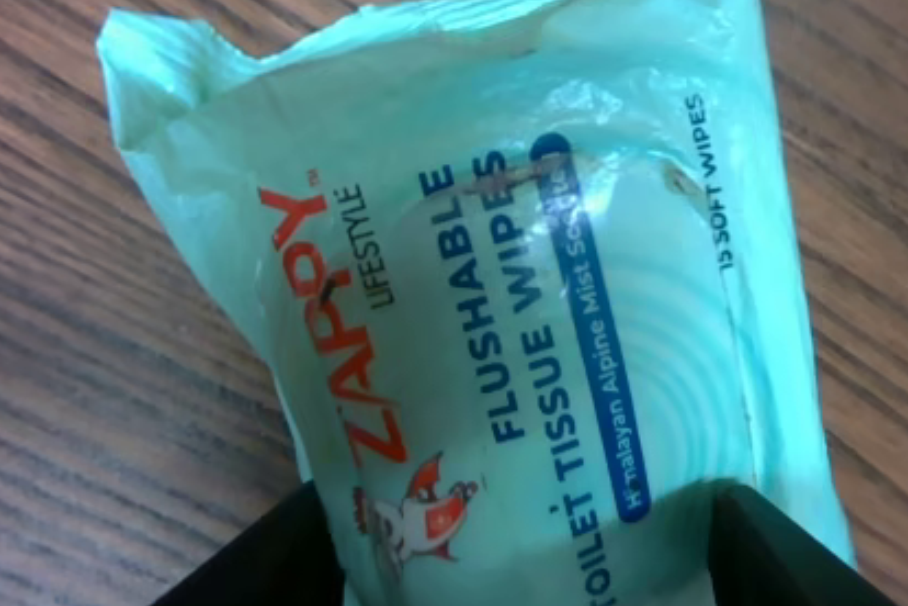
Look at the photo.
Where is the packet at pixel column 466, row 194 left-right relative to the gripper fingers, and how far? Report lengths in mm. Roughly is fine. Format: JSON Positive means right.
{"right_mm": -7}
Depth to the packet at pixel column 466, row 194, please. Report lengths in mm. Roughly is fine. Format: JSON
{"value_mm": 75}
